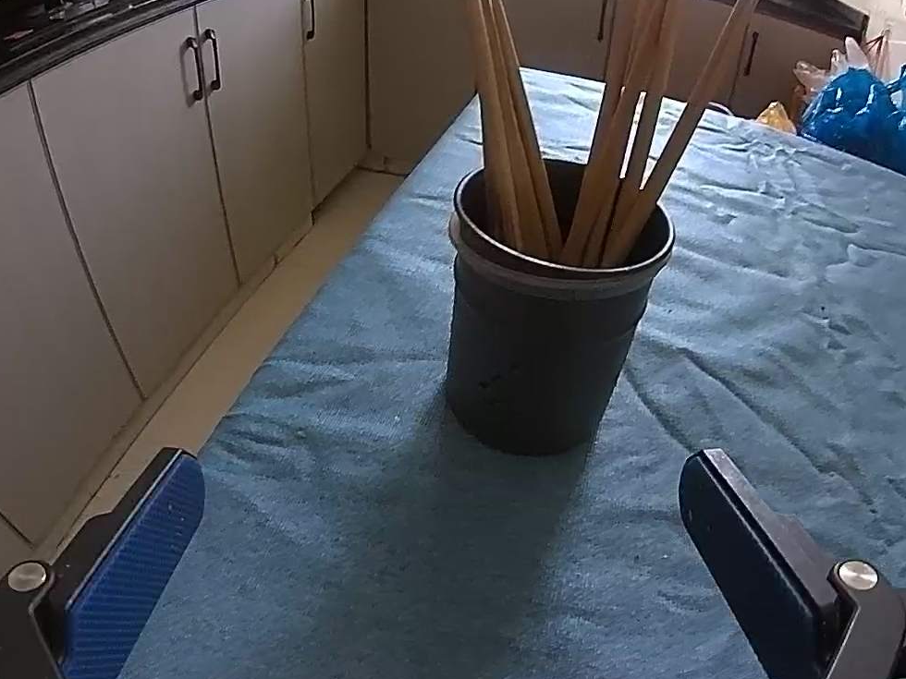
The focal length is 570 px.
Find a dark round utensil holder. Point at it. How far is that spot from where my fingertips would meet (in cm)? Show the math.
Where the fingertips would meet: pixel (443, 437), depth ≈ 13.1 cm
Dark round utensil holder: pixel (543, 335), depth ≈ 18.9 cm
Ahead = object depth − fingertip depth = 18.9 − 13.1 = 5.8 cm
Right of the fingertips ≈ 3.4 cm
Down from the fingertips ≈ -1.9 cm
Total distance = √(ahead² + right² + down²) = √(5.8² + 3.4² + (-1.9)²) = 7.0 cm
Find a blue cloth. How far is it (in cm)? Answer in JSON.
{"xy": [410, 640], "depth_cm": 16.6}
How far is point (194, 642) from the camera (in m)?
0.16
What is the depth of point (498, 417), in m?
0.22
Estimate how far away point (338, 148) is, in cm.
164.1
